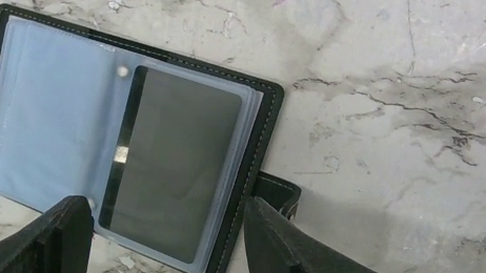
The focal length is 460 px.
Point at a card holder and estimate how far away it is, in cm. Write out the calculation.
Pixel: (121, 124)
Opposite edges: (108, 237), (164, 50)
Size in the image = sqrt((164 - 108)^2 + (237 - 50)^2) = 195 px
Real size: about 9.8 cm
Distance from the camera = focal length * real size / size in the image = 460 * 9.8 / 195 = 23.1 cm
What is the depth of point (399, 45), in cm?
19.1
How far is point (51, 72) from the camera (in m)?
0.233
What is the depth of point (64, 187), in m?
0.240
